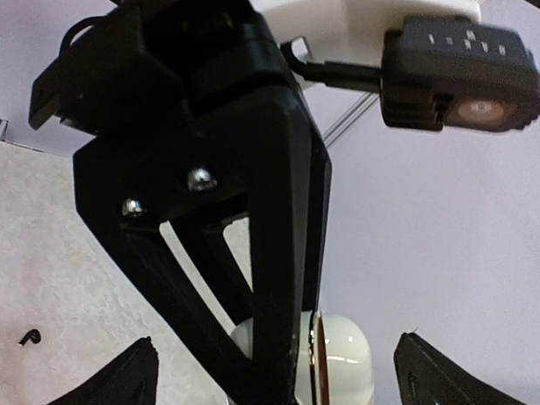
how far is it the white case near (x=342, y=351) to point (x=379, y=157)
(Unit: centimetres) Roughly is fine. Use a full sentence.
In the real scene, the white case near (x=342, y=351) and point (x=379, y=157) are separated by 69 centimeters, point to point.
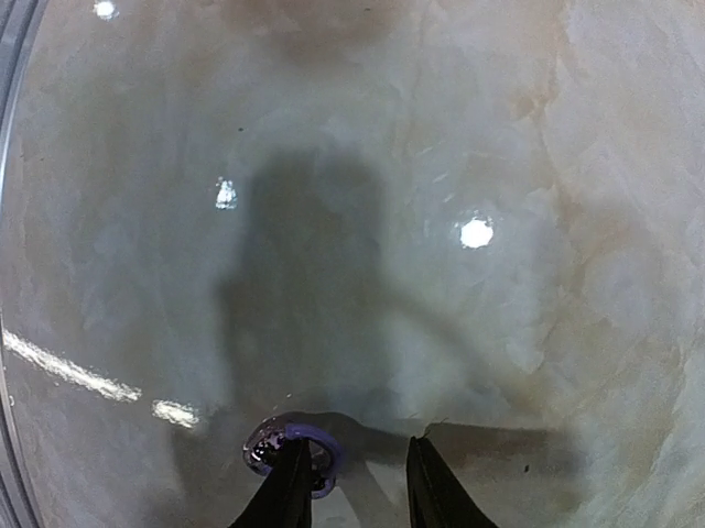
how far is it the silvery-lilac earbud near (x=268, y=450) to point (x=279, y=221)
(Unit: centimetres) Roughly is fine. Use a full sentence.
In the real scene, the silvery-lilac earbud near (x=268, y=450) and point (x=279, y=221) are separated by 7 centimeters, point to point.
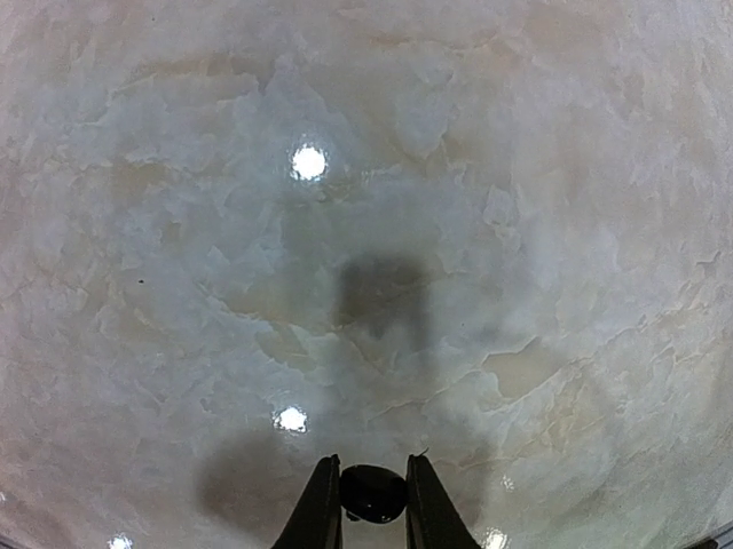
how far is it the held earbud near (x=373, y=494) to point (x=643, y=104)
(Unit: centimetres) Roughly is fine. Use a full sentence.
In the real scene, the held earbud near (x=373, y=494) and point (x=643, y=104) are separated by 23 centimeters, point to point.
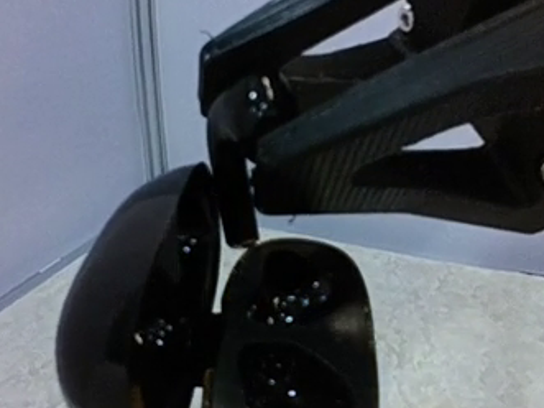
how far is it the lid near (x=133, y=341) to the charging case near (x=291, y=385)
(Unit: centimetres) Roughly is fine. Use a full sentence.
In the real scene, the lid near (x=133, y=341) and the charging case near (x=291, y=385) are separated by 2 centimeters, point to point.
